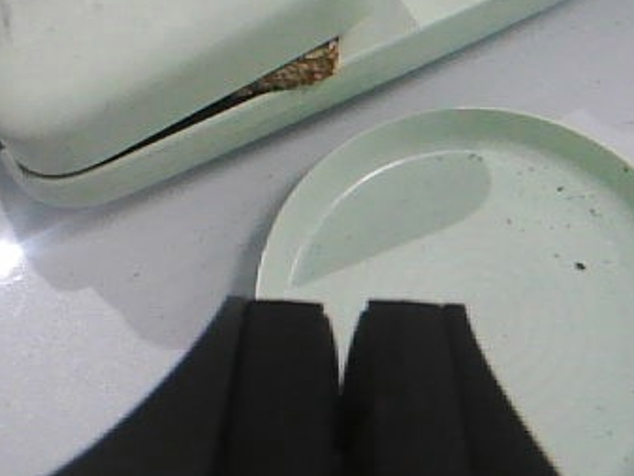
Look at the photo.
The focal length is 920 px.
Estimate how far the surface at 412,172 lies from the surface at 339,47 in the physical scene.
They're about 69 millimetres apart.
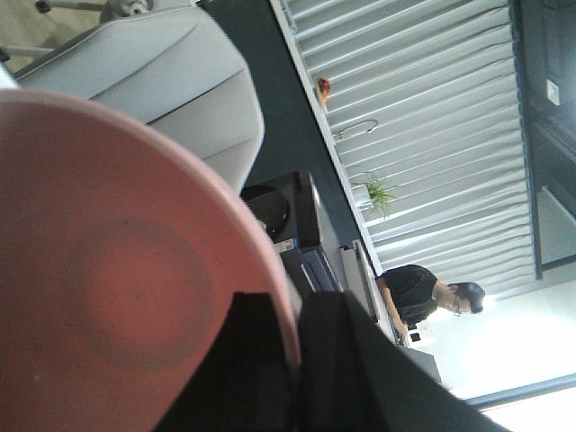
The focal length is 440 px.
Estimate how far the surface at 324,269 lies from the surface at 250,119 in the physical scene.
They're about 937 millimetres apart.
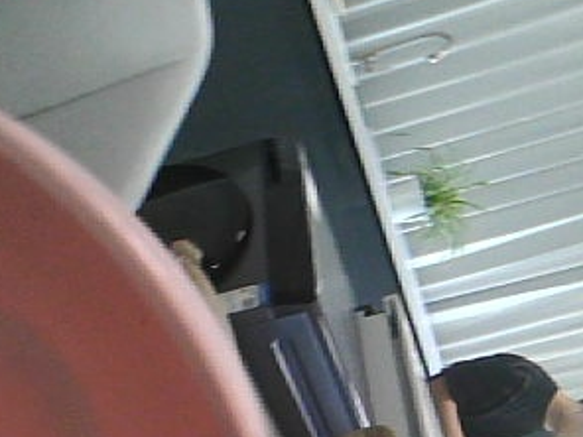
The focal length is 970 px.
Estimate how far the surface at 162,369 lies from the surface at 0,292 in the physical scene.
They're about 28 millimetres apart.
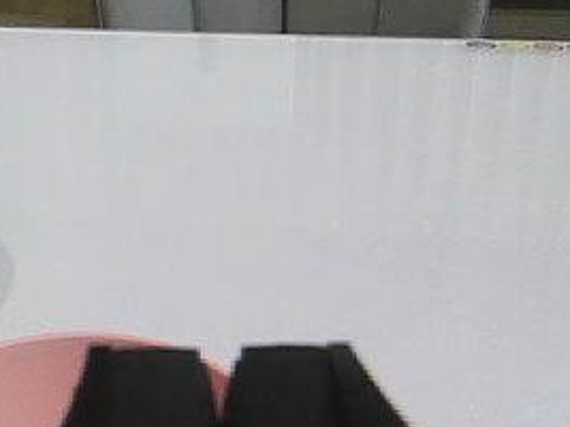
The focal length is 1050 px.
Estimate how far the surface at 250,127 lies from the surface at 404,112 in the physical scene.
They're about 117 millimetres apart.
